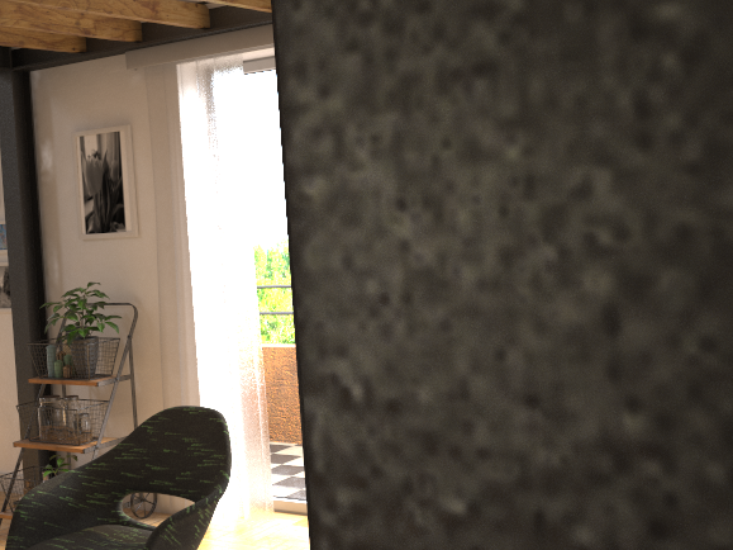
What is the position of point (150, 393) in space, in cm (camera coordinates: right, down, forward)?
(-112, 61, 574)

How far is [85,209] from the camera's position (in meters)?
5.84

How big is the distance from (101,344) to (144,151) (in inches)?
42.0

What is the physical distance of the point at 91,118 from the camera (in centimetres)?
579

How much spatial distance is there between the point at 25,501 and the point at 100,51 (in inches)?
100

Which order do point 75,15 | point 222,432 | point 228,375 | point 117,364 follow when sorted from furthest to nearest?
point 117,364 > point 228,375 > point 75,15 > point 222,432

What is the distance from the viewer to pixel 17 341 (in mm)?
5981

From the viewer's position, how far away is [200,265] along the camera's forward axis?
543cm

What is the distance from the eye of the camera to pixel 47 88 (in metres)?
5.94

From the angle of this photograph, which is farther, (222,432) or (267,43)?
(267,43)

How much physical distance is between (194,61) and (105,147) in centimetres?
73

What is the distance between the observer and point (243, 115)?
5247 mm

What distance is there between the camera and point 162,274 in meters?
5.55

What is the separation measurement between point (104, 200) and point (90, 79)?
2.13ft

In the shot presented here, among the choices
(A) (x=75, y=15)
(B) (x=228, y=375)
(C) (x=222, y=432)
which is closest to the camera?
(C) (x=222, y=432)

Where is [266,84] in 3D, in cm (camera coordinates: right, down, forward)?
(-50, -94, 548)

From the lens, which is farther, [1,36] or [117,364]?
[117,364]

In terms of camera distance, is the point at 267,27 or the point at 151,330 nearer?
the point at 267,27

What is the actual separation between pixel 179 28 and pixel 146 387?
1837 millimetres

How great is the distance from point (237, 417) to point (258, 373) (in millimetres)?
235

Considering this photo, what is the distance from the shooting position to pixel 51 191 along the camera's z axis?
5.99 m

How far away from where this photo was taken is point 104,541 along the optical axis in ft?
12.1

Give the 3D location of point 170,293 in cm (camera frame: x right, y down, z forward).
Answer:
(-98, 9, 557)
